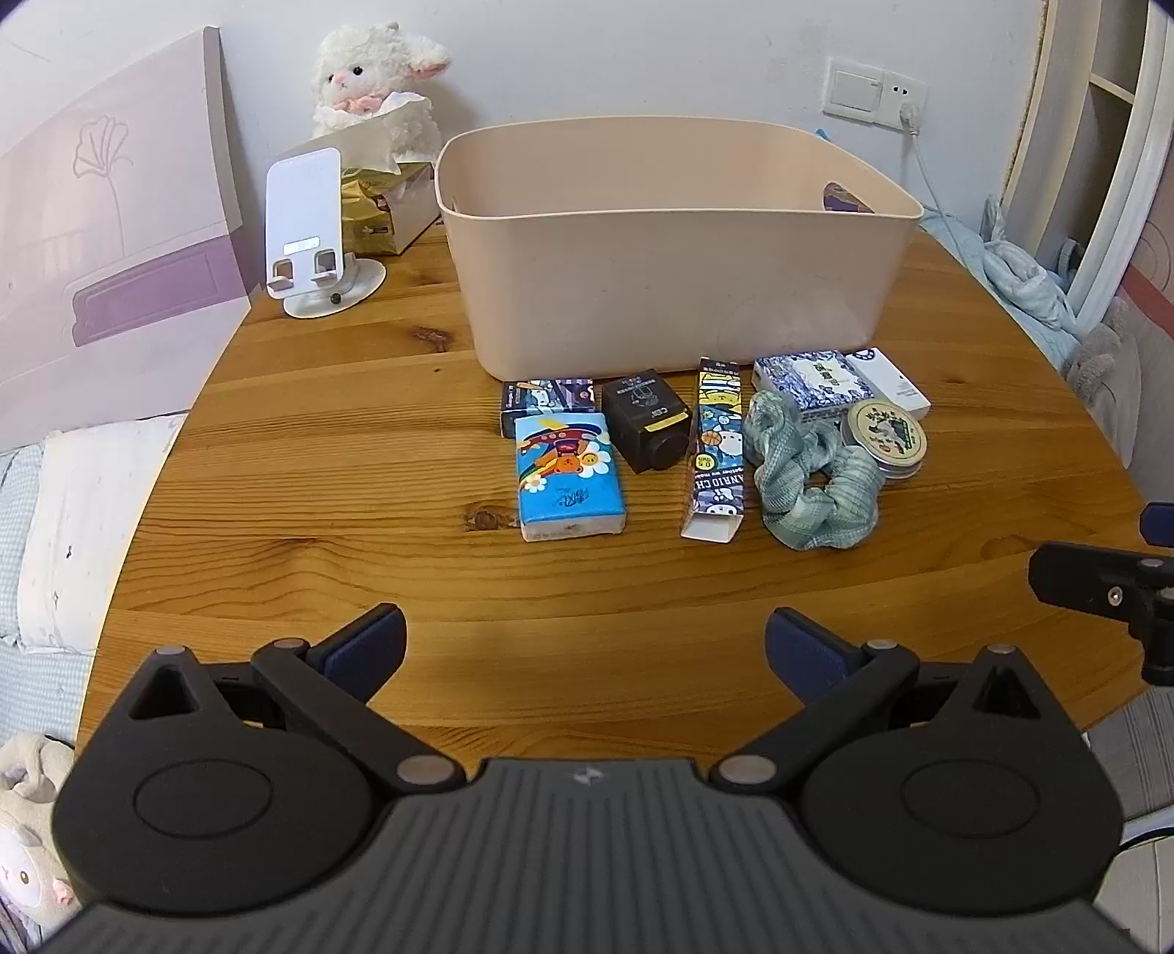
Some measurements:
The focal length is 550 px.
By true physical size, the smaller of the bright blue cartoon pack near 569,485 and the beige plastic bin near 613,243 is the bright blue cartoon pack.
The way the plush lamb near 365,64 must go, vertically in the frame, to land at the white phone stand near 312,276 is down.
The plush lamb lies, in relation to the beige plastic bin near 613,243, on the left side of it in the image.
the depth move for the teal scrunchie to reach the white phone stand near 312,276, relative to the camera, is farther
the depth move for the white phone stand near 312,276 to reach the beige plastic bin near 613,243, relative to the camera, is closer
